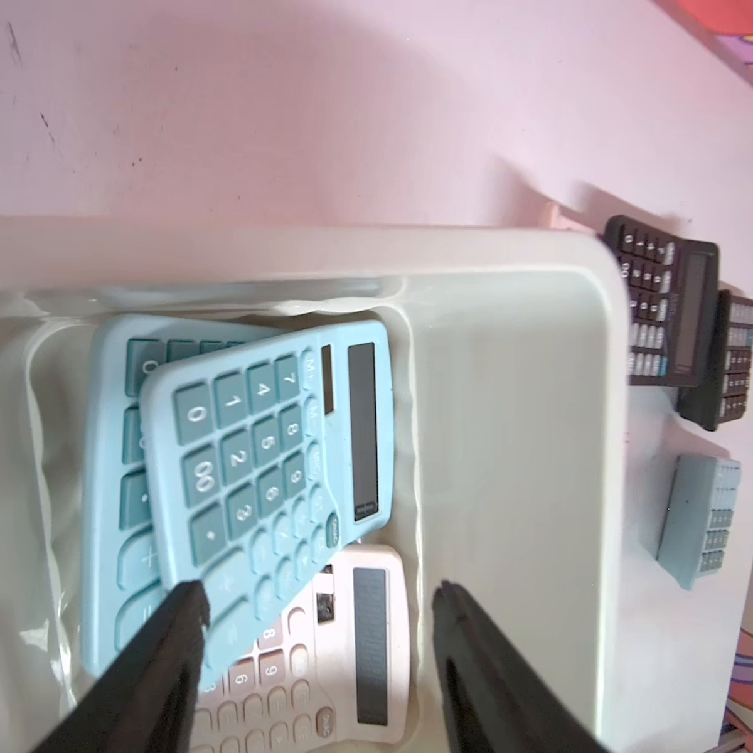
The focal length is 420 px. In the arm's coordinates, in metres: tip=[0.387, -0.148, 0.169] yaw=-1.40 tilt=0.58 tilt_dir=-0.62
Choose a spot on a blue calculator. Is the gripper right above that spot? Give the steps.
Blue calculator: pixel (265, 443)
Where the gripper would land: (233, 491)
Offset right in the image ≈ 0.016 m
Offset up in the image ≈ 0.015 m
Image right, in the arm's axes = (cos(yaw), sin(yaw)) = (cos(-1.40), sin(-1.40)) = (0.170, -0.985)
Image up, in the arm's axes = (-sin(yaw), cos(yaw)) = (0.985, 0.170)
Move = offset right × image right + offset up × image up = 0.016 × (0.170, -0.985) + 0.015 × (0.985, 0.170) = (0.017, -0.013) m
Goal = tip + move = (0.387, -0.148) + (0.017, -0.013) = (0.404, -0.161) m
Distance to move = √(0.017² + (-0.013)²) = 0.021 m
Lined up (within 0.02 m)? 0.021 ≥ 0.02, so no
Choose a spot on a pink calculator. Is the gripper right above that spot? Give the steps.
Pink calculator: pixel (363, 651)
Where the gripper would land: (233, 491)
Offset right in the image ≈ 0.086 m
Offset up in the image ≈ -0.119 m
Image right, in the arm's axes = (cos(yaw), sin(yaw)) = (cos(-1.40), sin(-1.40)) = (0.170, -0.985)
Image up, in the arm's axes = (-sin(yaw), cos(yaw)) = (0.985, 0.170)
Move = offset right × image right + offset up × image up = 0.086 × (0.170, -0.985) + (-0.119) × (0.985, 0.170) = (-0.103, -0.105) m
Goal = tip + move = (0.387, -0.148) + (-0.103, -0.105) = (0.284, -0.253) m
Distance to move = √((-0.103)² + (-0.105)²) = 0.147 m
Lined up (within 0.02 m)? 0.147 ≥ 0.02, so no
